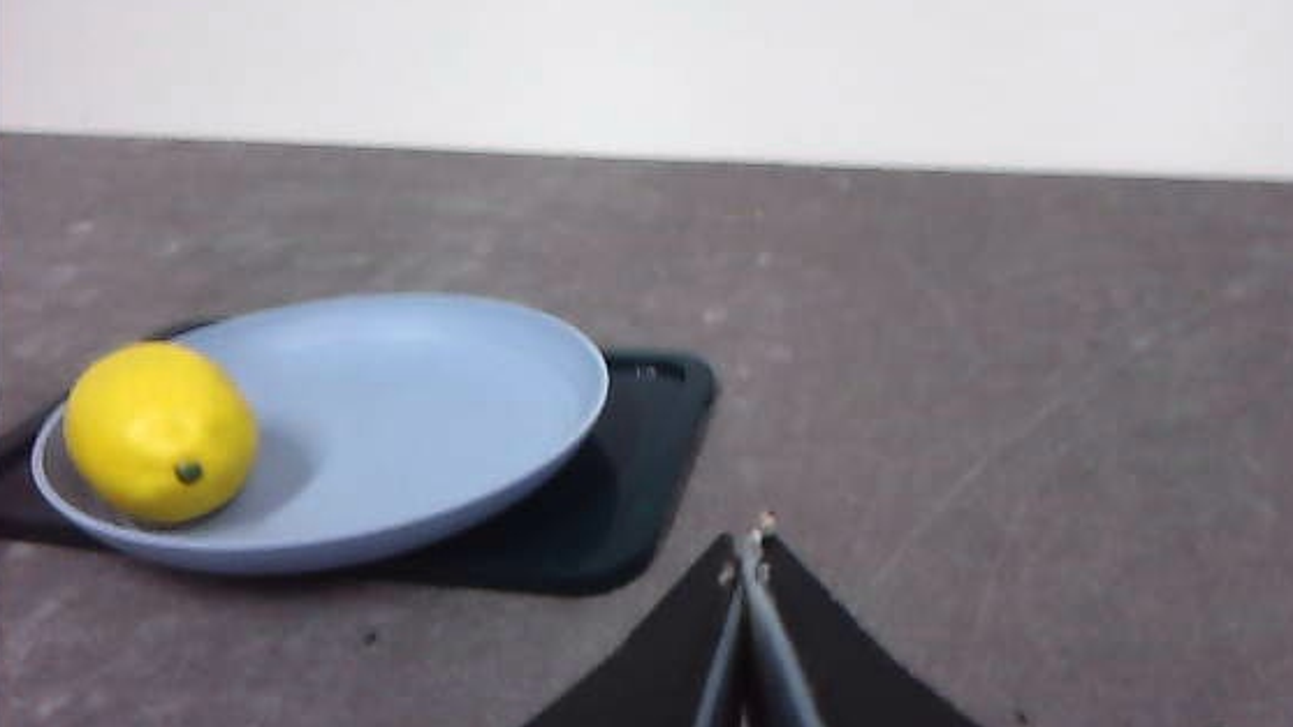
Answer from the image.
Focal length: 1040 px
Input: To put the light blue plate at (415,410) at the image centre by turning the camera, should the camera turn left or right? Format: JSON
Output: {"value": "left"}
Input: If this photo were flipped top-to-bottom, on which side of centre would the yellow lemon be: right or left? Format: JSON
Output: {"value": "left"}
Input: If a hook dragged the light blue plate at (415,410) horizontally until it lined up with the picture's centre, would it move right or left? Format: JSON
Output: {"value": "right"}
